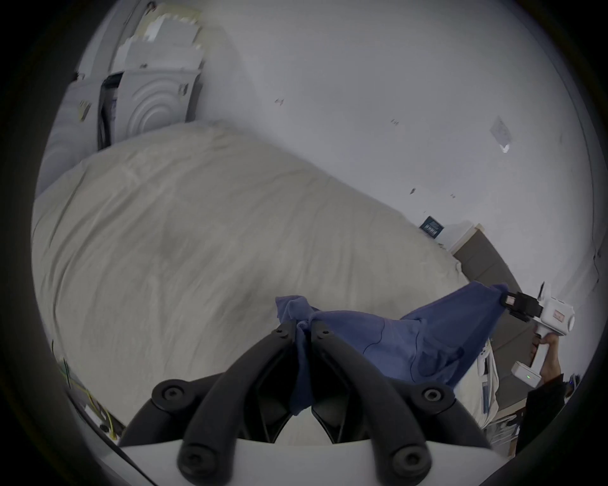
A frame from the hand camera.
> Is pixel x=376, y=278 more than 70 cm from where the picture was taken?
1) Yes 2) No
2) No
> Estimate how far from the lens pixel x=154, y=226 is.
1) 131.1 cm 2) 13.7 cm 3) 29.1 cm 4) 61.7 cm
3) 29.1 cm
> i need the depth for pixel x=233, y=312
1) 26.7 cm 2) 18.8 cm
1) 26.7 cm
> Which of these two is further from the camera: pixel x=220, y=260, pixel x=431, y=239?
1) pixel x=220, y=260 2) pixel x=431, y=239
2) pixel x=431, y=239
